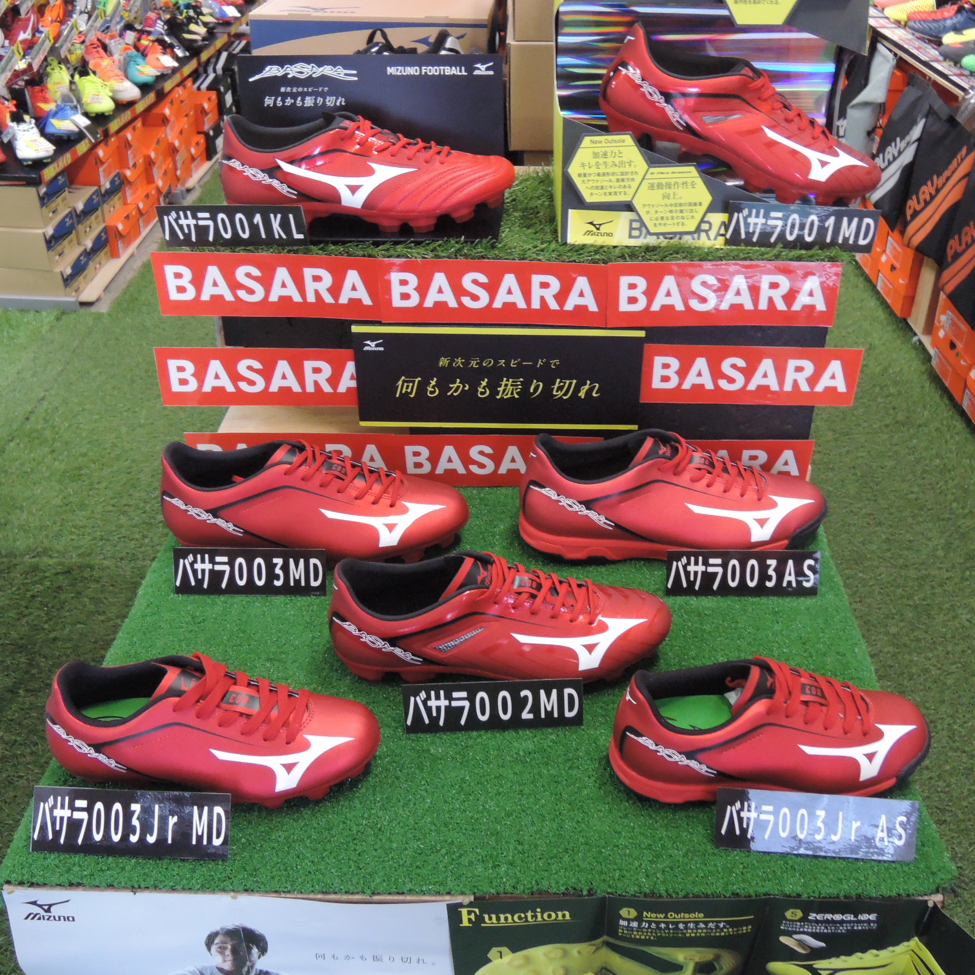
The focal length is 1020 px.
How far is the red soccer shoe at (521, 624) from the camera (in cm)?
80.5
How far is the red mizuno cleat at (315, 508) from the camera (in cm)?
93.6
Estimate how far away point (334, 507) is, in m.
0.886
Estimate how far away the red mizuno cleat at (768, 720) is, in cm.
70.6
